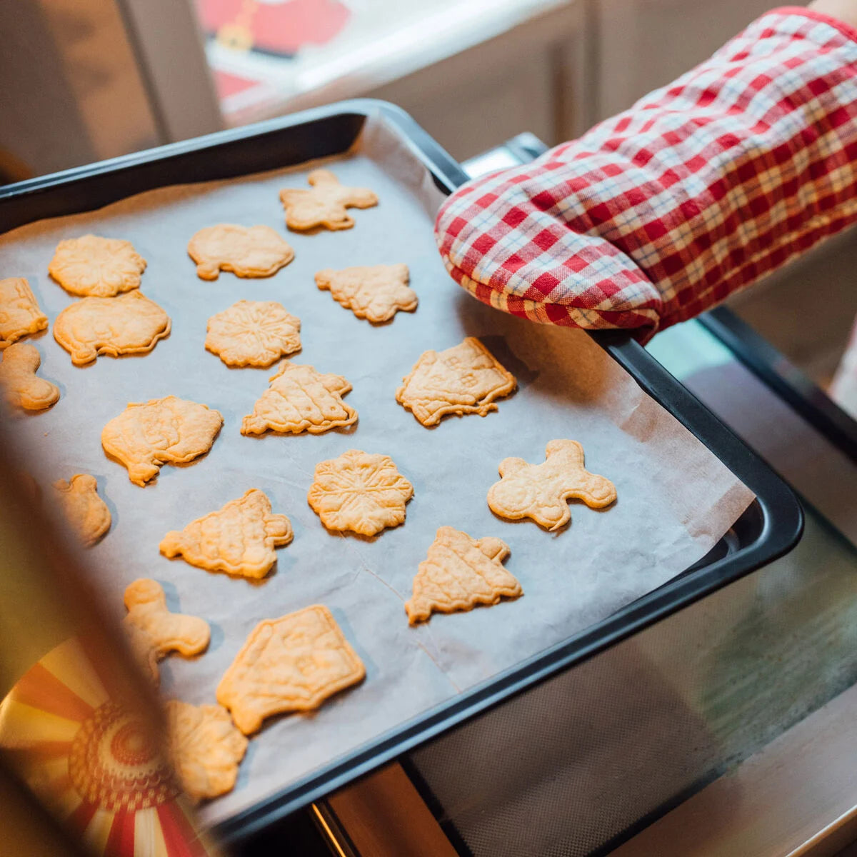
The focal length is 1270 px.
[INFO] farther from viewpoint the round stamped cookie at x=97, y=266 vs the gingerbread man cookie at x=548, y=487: The round stamped cookie.
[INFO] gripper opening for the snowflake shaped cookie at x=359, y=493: 5.2 centimeters.
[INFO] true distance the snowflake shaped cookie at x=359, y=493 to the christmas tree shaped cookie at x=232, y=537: 6.8 centimeters.
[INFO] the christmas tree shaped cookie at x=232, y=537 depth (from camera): 62.8 centimeters.
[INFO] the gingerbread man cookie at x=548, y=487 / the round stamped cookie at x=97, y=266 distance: 30.9 centimeters.
